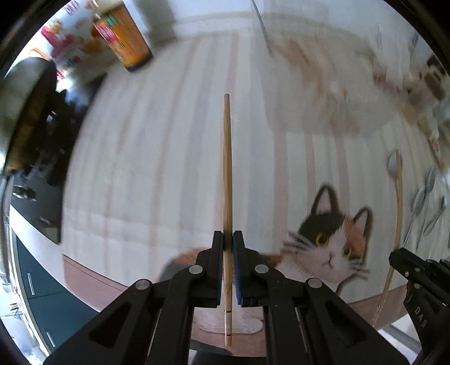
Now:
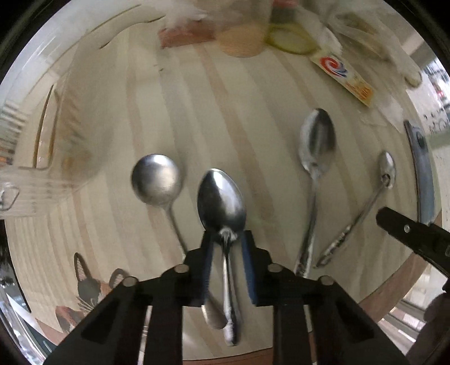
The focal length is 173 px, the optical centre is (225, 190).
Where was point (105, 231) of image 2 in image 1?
[364, 179]
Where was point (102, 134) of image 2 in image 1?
[360, 116]
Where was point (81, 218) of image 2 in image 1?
[341, 160]
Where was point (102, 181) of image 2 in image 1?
[365, 146]
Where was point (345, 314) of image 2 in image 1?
on the gripper
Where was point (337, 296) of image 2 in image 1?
on the gripper
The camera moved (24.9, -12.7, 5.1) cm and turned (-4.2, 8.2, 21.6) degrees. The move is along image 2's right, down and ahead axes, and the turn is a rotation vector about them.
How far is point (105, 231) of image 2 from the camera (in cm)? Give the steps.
In image 1: (364, 179)
Lens distortion: too large to triangulate
Estimated depth ≈ 13.5 cm
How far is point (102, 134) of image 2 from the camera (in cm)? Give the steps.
In image 1: (360, 116)
Lens distortion: too large to triangulate
Estimated depth ≈ 14.2 cm
